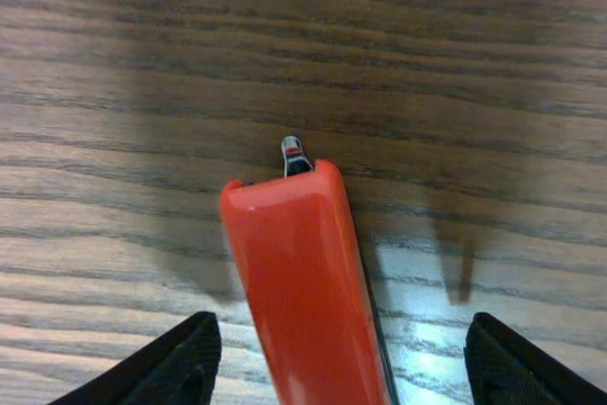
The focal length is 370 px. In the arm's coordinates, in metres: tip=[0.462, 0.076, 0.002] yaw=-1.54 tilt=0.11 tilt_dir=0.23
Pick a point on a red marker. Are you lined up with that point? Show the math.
Red marker: at (304, 280)
Going straight down, the gripper lands at: (336, 332)
Offset right in the image ≈ -0.006 m
Offset up in the image ≈ 0.025 m
Image right, in the arm's axes = (cos(yaw), sin(yaw)) = (cos(-1.54), sin(-1.54)) = (0.031, -1.000)
Image up, in the arm's axes = (-sin(yaw), cos(yaw)) = (1.000, 0.031)
Move = offset right × image right + offset up × image up = -0.006 × (0.031, -1.000) + 0.025 × (1.000, 0.031) = (0.025, 0.007) m
Target = tip + move = (0.462, 0.076) + (0.025, 0.007) = (0.487, 0.083) m
Distance to move = √(0.025² + 0.007²) = 0.026 m
Lined up (within 0.02 m)? 0.026 ≥ 0.02, so no
